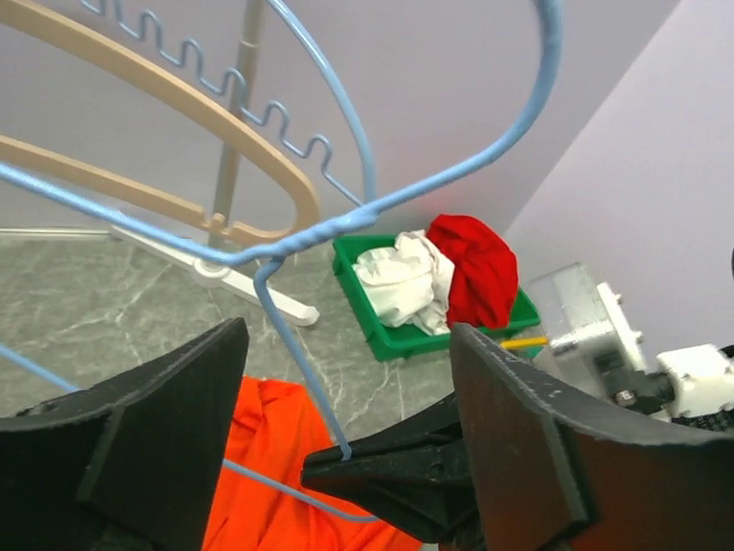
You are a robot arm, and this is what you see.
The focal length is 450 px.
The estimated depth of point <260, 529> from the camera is 43.7 centimetres.
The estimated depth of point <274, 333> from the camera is 69.6 centimetres.
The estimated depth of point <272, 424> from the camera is 52.1 centimetres.
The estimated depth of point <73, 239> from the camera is 68.2 centimetres.
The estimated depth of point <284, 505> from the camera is 46.2 centimetres.
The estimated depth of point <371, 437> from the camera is 23.2 centimetres.
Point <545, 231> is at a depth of 97.5 centimetres.
